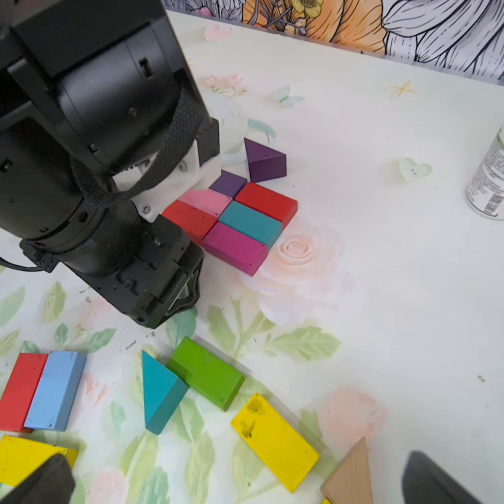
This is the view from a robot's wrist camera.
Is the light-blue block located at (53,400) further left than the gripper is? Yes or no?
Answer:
yes
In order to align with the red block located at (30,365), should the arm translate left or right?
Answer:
Left.
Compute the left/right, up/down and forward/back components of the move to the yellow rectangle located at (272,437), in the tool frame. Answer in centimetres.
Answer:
Go 2.5 cm to the right, 11.3 cm down and 10.1 cm forward.
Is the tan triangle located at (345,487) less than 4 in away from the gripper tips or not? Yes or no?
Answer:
no
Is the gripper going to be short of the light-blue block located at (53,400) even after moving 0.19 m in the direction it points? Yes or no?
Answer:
no
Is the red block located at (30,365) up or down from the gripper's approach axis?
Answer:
In gripper coordinates, the vertical direction toward the red block located at (30,365) is down.
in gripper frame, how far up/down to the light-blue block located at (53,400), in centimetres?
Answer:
Go 11.8 cm down.
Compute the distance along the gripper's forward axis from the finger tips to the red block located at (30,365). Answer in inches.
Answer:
Estimated 6.4 in.
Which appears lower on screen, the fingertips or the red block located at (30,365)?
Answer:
In the photo, the fingertips appear lower than the red block located at (30,365).
